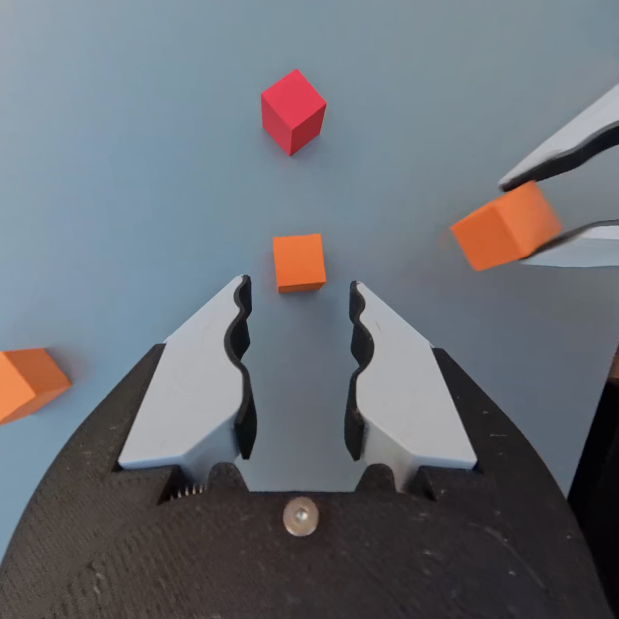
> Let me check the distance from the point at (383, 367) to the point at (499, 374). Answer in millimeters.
147 mm
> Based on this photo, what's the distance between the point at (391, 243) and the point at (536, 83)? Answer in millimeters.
155 mm
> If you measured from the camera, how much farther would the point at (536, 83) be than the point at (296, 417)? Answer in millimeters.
34 mm
